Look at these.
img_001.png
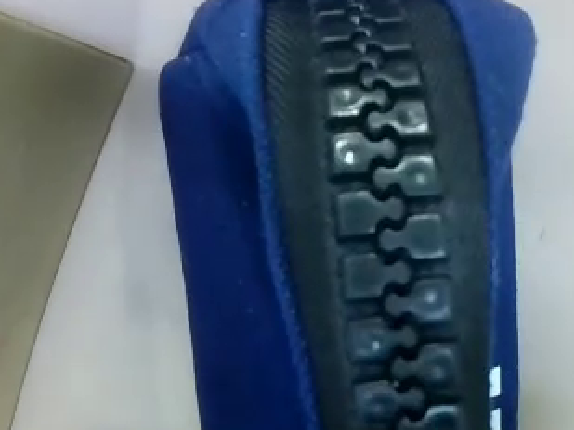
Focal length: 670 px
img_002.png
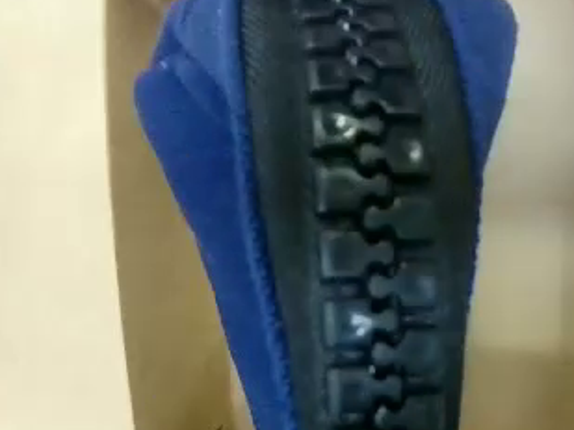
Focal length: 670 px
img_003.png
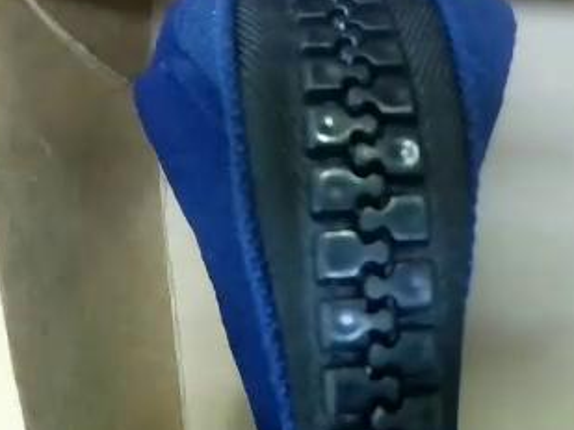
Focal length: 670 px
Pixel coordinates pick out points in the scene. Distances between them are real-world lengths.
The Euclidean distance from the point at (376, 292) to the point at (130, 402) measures five inches.
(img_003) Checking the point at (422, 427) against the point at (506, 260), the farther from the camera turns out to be the point at (506, 260).
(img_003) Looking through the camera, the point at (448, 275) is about three inches away.
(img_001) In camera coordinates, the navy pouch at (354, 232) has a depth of three inches.
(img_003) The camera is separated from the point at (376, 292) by three inches.
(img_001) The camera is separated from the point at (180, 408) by seven inches.
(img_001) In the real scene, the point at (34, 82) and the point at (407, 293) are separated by three inches, point to point.
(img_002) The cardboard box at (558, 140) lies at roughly eleven inches from the camera.
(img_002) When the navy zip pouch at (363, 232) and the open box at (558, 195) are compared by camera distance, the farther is the open box.
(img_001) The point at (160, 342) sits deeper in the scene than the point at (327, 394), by four inches.
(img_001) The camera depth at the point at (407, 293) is three inches.
